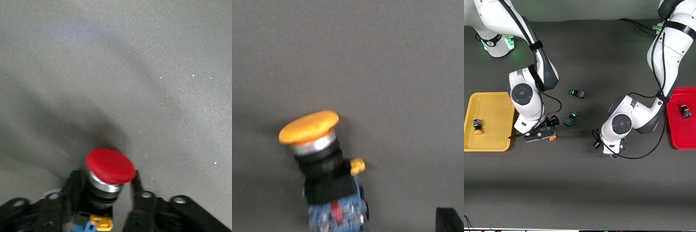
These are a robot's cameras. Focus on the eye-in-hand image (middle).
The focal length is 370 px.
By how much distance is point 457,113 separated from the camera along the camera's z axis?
251 mm

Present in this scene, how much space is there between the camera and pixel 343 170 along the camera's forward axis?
0.773 feet

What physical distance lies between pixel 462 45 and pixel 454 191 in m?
0.100

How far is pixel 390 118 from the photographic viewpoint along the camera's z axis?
0.250 metres

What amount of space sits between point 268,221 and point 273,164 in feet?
0.132

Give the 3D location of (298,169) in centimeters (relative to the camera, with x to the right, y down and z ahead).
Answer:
(-3.4, 3.5, 25.4)

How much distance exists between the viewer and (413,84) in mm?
247

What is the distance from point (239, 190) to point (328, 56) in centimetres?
10.9

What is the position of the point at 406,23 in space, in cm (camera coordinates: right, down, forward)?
(3.8, -6.0, 24.0)

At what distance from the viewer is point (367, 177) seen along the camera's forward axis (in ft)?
0.841

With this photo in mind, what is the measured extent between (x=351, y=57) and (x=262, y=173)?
3.89 inches

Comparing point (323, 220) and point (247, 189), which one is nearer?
point (323, 220)

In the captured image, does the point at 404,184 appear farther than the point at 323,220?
Yes

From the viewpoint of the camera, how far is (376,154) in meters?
0.254

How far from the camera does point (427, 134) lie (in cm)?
25.3

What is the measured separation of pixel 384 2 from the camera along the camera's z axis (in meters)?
0.237

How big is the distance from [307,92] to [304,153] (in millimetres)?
44

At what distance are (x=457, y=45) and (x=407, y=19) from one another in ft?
0.122

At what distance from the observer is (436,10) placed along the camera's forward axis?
0.784 ft

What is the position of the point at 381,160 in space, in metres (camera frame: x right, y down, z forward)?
(0.023, 0.030, 0.255)

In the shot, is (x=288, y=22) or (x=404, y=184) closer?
(x=288, y=22)
